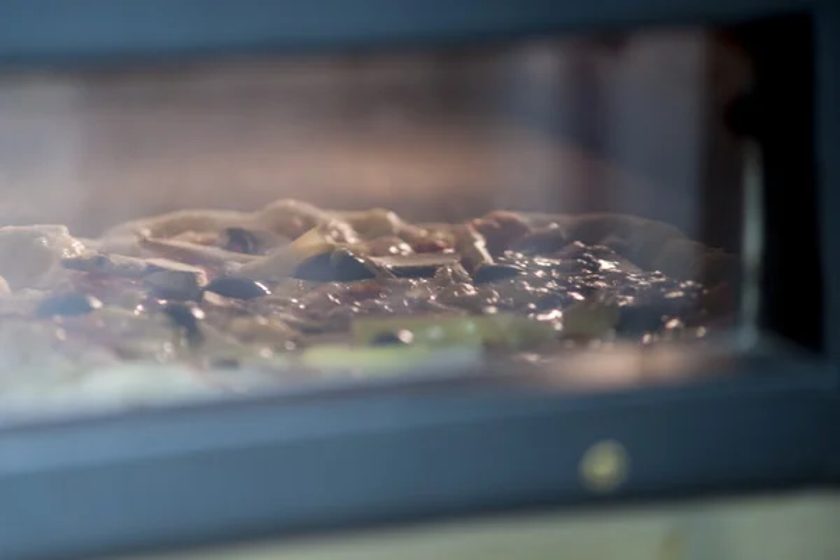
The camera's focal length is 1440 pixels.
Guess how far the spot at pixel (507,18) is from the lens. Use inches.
The camera is 13.7 in from the spot at pixel (507,18).
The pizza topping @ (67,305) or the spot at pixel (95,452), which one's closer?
The closer one is the spot at pixel (95,452).
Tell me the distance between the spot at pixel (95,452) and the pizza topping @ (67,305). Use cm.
Close to 6.5 cm.
